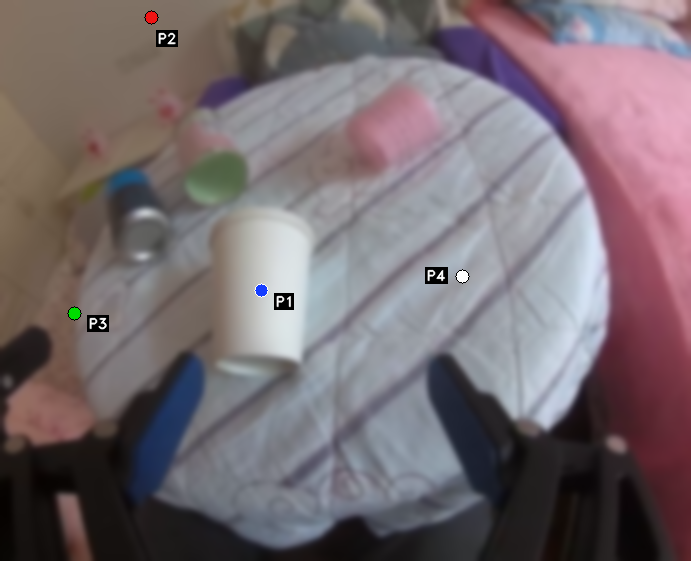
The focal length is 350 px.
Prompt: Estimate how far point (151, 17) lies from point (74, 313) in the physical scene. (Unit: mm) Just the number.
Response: 1225

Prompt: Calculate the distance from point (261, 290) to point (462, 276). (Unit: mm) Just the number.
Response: 128

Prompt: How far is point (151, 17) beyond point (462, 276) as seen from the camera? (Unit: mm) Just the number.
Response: 712

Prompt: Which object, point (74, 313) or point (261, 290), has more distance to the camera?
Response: point (74, 313)

